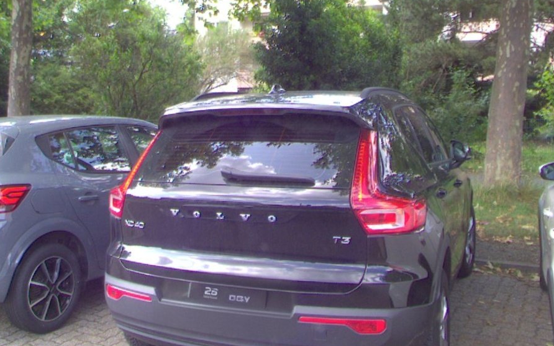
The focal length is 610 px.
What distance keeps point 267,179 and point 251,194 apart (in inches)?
3.8

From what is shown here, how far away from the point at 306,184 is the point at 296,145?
42 centimetres

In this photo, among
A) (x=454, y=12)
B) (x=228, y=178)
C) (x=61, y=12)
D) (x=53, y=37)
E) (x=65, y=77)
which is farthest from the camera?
(x=53, y=37)

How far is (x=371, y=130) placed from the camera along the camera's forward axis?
3.08m

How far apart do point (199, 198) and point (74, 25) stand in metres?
40.7

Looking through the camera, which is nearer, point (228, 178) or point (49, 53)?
point (228, 178)

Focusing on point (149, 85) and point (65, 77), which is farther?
point (65, 77)

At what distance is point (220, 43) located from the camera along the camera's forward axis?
1209 inches

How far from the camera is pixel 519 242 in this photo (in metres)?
6.97

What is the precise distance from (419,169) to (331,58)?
12.5 metres

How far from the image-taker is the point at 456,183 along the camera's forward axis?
14.0 ft

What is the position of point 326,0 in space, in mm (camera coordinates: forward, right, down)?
(15194, 1244, -4136)

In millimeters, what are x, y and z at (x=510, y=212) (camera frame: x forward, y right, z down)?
(8304, 2997, 478)

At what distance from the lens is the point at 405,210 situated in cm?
290

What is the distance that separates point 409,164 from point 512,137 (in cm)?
616

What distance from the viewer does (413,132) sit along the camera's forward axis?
3735 millimetres

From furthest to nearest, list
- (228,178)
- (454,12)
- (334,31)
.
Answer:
(454,12), (334,31), (228,178)

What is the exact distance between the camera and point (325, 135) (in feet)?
10.0

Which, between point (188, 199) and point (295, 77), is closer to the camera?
point (188, 199)

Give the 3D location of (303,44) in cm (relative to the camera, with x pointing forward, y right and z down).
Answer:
(1495, 63, -303)

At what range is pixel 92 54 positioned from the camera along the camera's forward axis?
2008 cm

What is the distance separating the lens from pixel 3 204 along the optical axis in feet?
12.9

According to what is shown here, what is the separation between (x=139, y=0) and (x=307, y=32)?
4.88m
